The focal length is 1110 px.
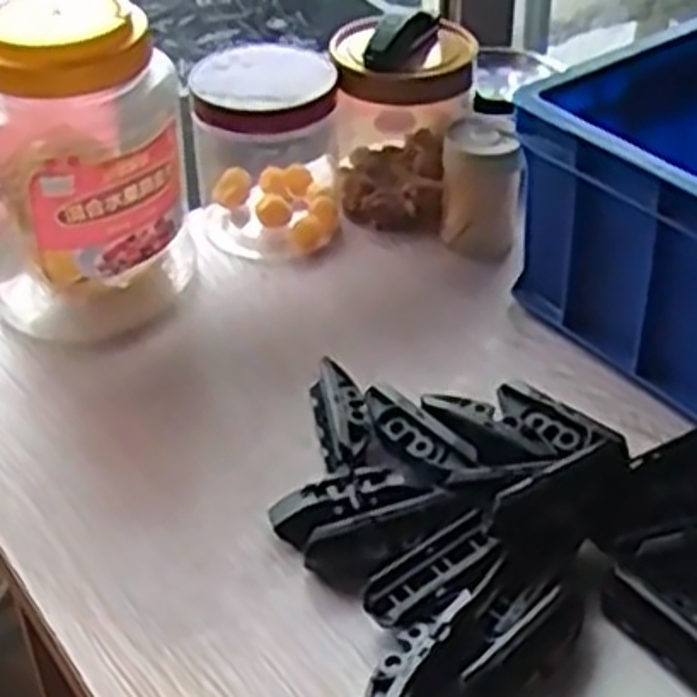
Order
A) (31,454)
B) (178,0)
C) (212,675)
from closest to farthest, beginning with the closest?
1. (212,675)
2. (31,454)
3. (178,0)

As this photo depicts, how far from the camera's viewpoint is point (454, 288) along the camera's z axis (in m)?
0.64

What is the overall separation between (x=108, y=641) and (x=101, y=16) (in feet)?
1.04

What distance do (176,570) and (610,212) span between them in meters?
0.26

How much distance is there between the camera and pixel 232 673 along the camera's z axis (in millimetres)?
447

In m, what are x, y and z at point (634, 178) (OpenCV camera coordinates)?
(0.132, -0.078, 0.512)

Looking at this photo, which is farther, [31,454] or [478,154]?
[478,154]

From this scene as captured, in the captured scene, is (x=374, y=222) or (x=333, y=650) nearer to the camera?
(x=333, y=650)

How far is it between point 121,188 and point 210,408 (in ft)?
0.39

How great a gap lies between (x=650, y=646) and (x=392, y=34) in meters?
0.36

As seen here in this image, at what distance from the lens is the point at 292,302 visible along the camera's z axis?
635 millimetres

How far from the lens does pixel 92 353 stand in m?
0.60

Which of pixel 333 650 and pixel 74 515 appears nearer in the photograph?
pixel 333 650

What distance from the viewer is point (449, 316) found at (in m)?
0.62

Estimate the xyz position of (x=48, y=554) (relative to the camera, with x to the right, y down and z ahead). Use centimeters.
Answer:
(-13.3, 9.1, 49.7)

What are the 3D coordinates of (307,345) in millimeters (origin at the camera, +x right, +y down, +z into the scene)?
(-22, -2, 596)

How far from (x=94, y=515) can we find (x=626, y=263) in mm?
280

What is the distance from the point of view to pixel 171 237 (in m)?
0.61

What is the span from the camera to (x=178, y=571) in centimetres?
49.0

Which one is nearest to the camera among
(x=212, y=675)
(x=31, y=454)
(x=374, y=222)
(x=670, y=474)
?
(x=212, y=675)

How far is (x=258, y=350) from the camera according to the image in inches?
23.53

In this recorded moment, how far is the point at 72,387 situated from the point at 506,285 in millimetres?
249

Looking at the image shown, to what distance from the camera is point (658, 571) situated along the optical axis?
1.504 ft
